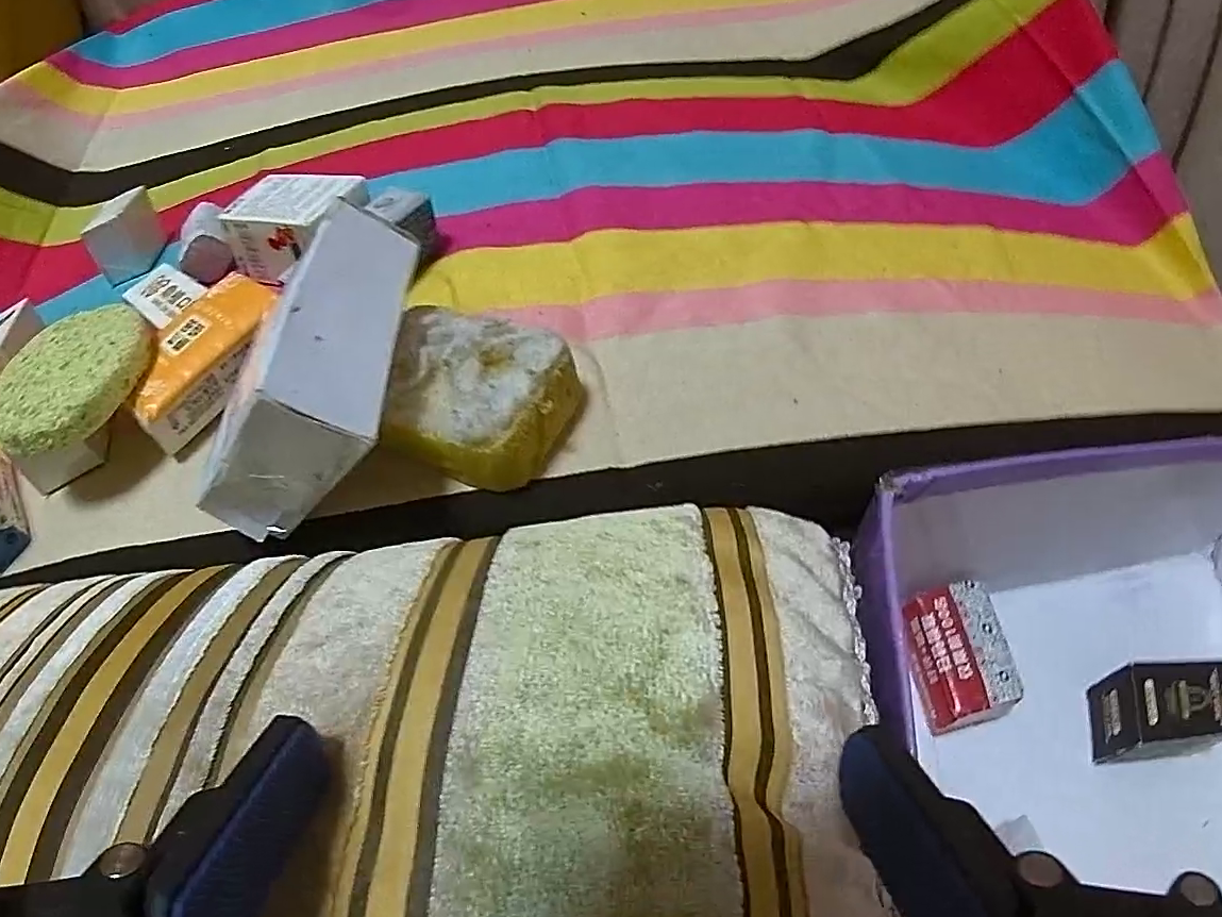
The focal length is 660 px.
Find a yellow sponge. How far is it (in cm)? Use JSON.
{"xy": [485, 393], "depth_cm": 18.5}
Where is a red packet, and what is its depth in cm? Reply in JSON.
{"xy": [958, 660], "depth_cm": 23.3}
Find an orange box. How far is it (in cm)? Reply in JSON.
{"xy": [202, 362], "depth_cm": 21.1}
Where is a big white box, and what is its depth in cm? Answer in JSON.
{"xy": [319, 367], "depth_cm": 15.4}
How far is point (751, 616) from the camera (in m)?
0.143
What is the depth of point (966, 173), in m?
0.295
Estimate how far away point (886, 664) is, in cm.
15.8
